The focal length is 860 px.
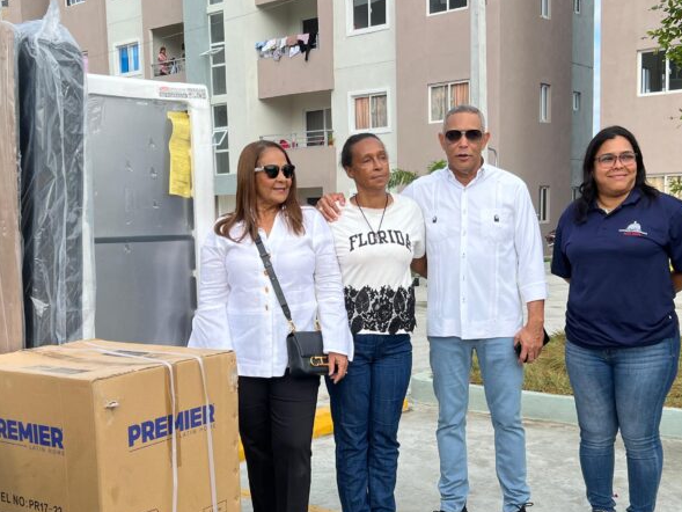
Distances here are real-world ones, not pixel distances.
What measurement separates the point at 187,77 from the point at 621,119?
45.9 ft

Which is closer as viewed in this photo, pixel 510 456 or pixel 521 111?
pixel 510 456

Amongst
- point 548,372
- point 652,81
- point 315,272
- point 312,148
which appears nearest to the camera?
point 315,272

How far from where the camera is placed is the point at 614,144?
354 centimetres

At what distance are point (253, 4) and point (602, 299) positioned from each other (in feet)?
79.7

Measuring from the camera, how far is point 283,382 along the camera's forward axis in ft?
10.8

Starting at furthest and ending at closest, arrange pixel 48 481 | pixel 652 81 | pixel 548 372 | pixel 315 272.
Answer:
pixel 652 81, pixel 548 372, pixel 315 272, pixel 48 481

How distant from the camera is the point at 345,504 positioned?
12.1ft

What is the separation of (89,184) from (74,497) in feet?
6.83

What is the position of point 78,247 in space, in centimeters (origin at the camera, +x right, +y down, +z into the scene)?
(-123, -4, 404)

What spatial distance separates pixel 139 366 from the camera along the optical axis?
244cm

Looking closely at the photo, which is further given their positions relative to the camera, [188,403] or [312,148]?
[312,148]

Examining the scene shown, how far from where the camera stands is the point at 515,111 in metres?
22.4

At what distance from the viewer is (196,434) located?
8.43 ft

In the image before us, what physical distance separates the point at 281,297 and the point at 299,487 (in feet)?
2.47

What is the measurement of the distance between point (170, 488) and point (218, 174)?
2662 centimetres

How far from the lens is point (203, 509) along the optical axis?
260 cm

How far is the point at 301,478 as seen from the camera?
332cm

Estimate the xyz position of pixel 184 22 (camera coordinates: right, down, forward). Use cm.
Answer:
(-494, -733, 2782)

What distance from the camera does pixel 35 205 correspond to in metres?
3.87

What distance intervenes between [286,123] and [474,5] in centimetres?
1389

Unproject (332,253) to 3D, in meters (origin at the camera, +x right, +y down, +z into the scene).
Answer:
(-0.03, -0.01, 3.45)
